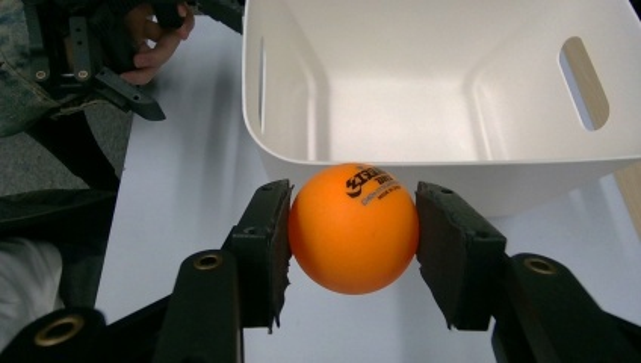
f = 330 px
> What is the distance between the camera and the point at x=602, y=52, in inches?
The camera is 9.6 in from the point at x=602, y=52.
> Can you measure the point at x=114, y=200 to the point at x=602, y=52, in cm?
60.1 cm or so.
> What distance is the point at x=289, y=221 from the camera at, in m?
Roughly 0.086 m from the viewpoint.
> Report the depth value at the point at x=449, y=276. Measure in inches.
Estimated at 2.8 in.
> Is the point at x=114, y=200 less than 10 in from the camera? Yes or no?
No.
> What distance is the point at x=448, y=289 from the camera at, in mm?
The depth is 73 mm.
